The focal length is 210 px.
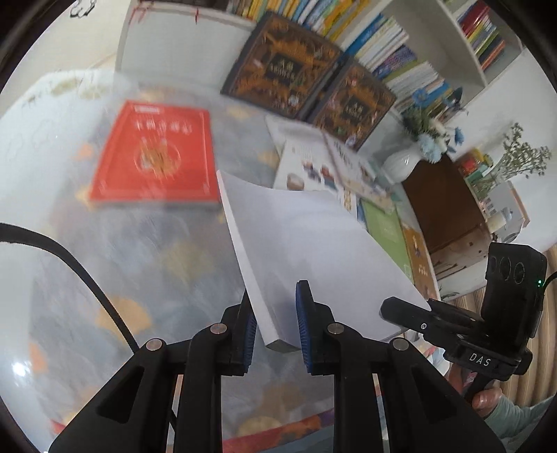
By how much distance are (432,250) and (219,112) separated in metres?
0.735

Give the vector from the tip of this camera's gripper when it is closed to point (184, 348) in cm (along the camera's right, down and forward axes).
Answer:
(-3.6, 1.2, -6.0)

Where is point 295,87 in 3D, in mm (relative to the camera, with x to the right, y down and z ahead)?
(44, -334, 408)

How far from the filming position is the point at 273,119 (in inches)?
16.97

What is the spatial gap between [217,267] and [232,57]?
443mm

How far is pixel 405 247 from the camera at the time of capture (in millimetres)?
439

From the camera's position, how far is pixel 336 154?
44.1 centimetres

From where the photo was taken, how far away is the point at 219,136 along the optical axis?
32.5cm

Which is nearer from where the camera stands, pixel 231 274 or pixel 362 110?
pixel 231 274

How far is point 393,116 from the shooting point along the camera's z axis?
1.714 ft

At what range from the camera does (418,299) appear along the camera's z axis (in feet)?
0.581

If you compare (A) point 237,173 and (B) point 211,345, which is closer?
(B) point 211,345

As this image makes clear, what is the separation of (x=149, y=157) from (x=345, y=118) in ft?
1.543

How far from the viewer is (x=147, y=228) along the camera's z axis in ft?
0.664

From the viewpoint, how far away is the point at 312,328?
0.274ft

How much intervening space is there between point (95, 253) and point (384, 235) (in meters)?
0.473

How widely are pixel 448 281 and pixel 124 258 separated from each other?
202.4 centimetres

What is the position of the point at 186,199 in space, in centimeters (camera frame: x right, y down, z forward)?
(-10.6, -4.0, 23.4)

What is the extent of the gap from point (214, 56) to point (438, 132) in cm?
65.4

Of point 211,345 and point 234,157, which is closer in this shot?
point 211,345

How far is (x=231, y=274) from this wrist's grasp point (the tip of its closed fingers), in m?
0.112

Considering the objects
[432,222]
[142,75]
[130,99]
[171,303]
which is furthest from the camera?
[432,222]

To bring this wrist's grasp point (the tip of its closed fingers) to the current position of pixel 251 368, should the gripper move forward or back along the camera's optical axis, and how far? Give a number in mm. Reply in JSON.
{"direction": "forward", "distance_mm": 60}

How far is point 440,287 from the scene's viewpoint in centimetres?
139.8

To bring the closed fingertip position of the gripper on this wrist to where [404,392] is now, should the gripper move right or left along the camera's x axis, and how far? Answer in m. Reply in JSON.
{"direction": "right", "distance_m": 0.040}

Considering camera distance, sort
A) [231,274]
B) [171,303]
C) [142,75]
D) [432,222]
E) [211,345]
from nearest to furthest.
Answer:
1. [211,345]
2. [171,303]
3. [231,274]
4. [142,75]
5. [432,222]

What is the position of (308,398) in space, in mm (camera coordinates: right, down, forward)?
(39, 202, 200)
